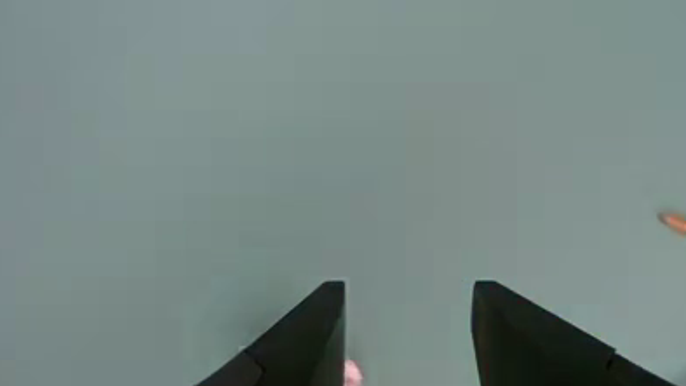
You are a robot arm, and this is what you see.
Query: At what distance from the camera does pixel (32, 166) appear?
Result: Roughly 8.3 inches.
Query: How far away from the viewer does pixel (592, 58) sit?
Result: Roughly 10.3 inches.
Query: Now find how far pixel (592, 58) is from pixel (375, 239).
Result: Roughly 5.3 inches.
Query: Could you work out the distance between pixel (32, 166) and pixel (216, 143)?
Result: Roughly 2.7 inches.
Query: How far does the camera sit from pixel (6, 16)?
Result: Roughly 8.1 inches.
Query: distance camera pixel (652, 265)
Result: Roughly 11.1 inches.
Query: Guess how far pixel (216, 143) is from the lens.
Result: Roughly 8.9 inches.
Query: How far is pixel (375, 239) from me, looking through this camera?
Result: Roughly 9.7 inches.
